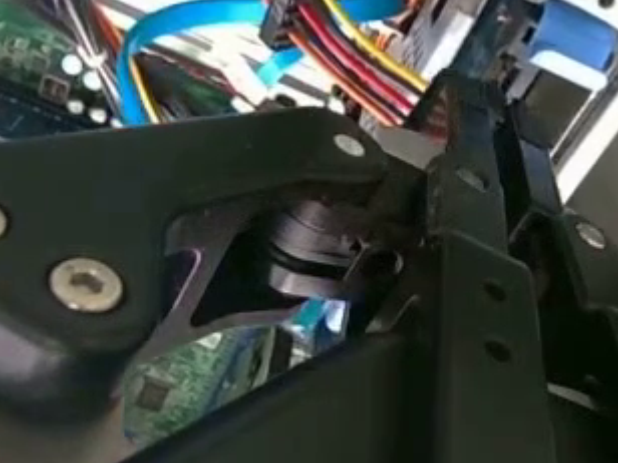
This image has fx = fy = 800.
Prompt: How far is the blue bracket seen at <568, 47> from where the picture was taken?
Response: 15.1 centimetres

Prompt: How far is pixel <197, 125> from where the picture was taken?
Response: 10.1 centimetres

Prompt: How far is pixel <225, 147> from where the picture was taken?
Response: 9.9 centimetres

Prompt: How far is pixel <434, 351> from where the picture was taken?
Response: 7.8 centimetres

